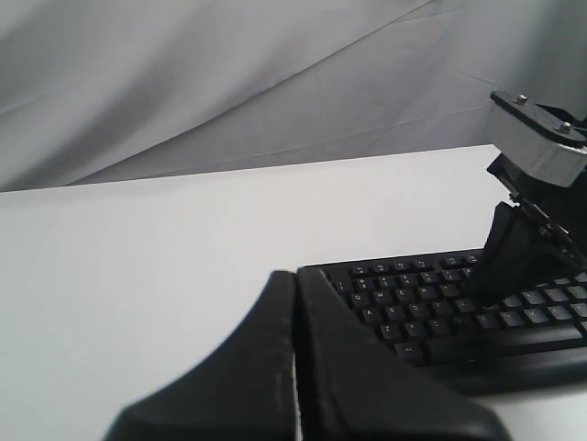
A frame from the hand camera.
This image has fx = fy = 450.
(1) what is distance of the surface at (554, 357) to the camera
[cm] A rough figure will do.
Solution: 33 centimeters
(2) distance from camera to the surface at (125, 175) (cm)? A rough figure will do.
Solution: 98 centimeters
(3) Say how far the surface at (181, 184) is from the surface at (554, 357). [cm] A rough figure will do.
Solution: 45 centimeters
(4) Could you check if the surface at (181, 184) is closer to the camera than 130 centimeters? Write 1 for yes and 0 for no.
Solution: 1
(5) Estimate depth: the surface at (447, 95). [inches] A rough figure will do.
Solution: 41 inches
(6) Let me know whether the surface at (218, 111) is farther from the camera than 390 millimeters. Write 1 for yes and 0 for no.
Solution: 1
